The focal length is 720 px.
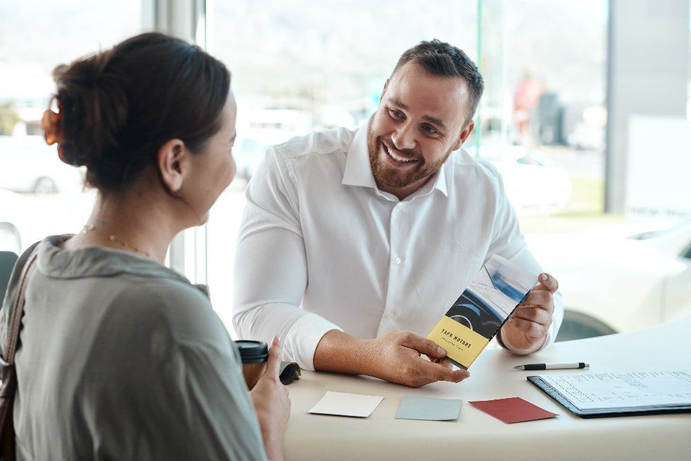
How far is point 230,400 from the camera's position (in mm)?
888

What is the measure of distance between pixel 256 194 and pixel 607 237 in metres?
2.94

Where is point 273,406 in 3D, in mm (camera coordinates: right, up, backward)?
(-124, -305, -1244)

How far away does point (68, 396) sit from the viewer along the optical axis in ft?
2.92

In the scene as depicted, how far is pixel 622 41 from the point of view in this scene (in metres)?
4.94

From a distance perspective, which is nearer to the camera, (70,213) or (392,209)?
(392,209)

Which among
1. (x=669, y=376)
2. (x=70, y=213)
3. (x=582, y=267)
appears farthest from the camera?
(x=582, y=267)

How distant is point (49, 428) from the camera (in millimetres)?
925

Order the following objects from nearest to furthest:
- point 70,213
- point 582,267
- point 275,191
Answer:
1. point 275,191
2. point 70,213
3. point 582,267

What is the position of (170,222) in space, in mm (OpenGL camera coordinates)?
(-264, 12, -1080)

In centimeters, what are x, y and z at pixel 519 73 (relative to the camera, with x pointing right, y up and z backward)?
(122, 110, -502)

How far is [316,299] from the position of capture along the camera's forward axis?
2203 mm

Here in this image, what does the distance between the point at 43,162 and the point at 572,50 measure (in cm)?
373

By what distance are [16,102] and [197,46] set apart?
8.30 ft

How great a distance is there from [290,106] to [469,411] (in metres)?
2.68

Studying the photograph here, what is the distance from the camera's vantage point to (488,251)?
2.29m

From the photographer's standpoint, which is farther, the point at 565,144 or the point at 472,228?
the point at 565,144

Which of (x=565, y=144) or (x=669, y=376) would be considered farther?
(x=565, y=144)

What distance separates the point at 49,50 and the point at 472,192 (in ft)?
7.00

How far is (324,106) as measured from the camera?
3.91 m

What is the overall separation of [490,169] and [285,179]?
695mm

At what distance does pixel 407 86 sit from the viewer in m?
2.09

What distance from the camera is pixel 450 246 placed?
2240 mm
